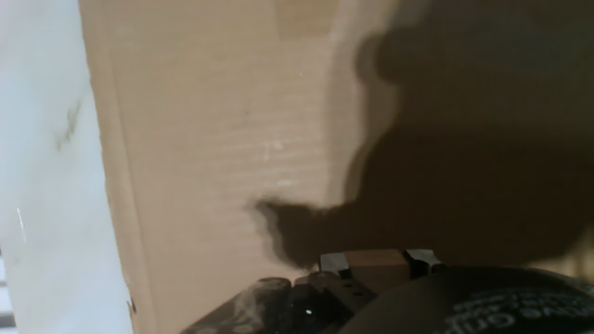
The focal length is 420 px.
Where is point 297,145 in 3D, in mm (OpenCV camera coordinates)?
(-3, -14, 234)

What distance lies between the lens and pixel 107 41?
9.17 inches

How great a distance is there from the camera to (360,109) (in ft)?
0.757

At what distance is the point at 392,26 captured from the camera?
0.742 feet

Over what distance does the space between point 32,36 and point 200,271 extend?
163 millimetres

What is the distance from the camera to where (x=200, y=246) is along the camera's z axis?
241 mm

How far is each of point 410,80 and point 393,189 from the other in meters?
0.061

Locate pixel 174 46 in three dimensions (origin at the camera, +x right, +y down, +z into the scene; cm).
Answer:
(-7.0, -6.8, 23.2)

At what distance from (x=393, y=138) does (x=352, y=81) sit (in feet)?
0.127

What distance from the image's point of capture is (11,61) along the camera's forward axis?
239mm

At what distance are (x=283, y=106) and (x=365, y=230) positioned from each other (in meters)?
0.083

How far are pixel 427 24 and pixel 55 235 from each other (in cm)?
24.2

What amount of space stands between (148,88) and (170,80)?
1.3 cm

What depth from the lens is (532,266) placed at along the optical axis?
0.235 m

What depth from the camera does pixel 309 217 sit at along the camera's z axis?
0.237 meters

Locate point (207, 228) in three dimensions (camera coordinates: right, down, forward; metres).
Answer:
(-0.055, 0.034, 0.240)

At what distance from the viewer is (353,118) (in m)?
0.231

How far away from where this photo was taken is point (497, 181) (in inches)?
9.11
